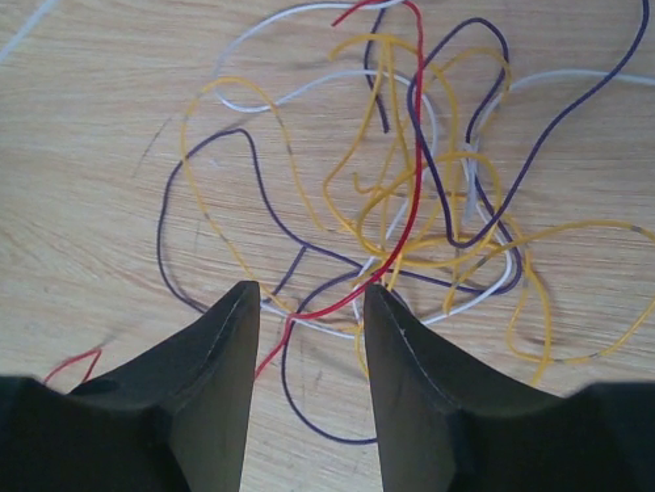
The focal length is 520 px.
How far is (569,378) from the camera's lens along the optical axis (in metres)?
0.193

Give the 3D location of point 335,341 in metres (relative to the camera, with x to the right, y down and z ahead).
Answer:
(0.003, 0.044, 0.236)

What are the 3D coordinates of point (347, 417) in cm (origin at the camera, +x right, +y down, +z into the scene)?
(0.9, 7.7, 23.3)

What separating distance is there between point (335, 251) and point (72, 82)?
0.685ft

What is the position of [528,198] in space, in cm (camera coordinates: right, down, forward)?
(7.8, -1.8, 19.9)

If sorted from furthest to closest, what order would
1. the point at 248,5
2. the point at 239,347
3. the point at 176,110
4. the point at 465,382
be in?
the point at 176,110 > the point at 248,5 > the point at 239,347 > the point at 465,382

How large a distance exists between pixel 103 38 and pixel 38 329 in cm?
18.7

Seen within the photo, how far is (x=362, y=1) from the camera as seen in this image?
22.9 cm

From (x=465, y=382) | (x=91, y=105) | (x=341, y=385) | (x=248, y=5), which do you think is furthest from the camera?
(x=91, y=105)

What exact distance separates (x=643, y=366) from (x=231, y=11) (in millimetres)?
243

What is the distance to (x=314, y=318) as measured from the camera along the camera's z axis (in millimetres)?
240

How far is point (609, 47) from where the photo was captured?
0.609ft

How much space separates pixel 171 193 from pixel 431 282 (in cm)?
15.0

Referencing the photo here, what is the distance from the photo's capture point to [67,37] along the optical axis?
0.318 metres

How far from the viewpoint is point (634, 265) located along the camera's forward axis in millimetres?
183

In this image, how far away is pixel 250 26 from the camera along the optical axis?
25.7cm

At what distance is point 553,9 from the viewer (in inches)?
7.64

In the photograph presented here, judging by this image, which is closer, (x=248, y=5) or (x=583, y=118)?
(x=583, y=118)

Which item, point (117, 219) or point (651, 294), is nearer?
point (651, 294)

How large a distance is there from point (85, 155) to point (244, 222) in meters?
0.125

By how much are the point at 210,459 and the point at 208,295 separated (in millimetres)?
192

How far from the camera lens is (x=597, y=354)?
0.188 metres

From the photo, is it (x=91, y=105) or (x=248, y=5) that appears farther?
(x=91, y=105)
